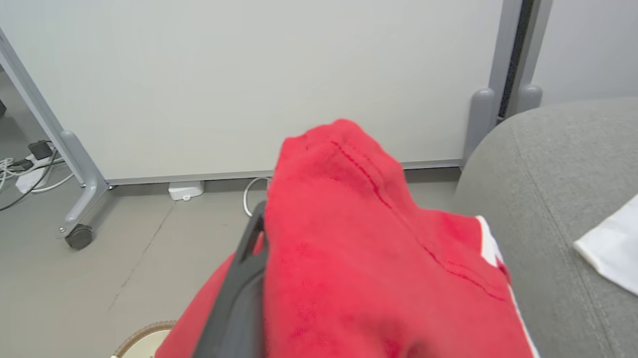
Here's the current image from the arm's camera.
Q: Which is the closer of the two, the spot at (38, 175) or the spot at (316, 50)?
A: the spot at (316, 50)
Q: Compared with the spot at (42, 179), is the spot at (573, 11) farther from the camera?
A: no
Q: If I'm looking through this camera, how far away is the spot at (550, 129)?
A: 37.4 cm
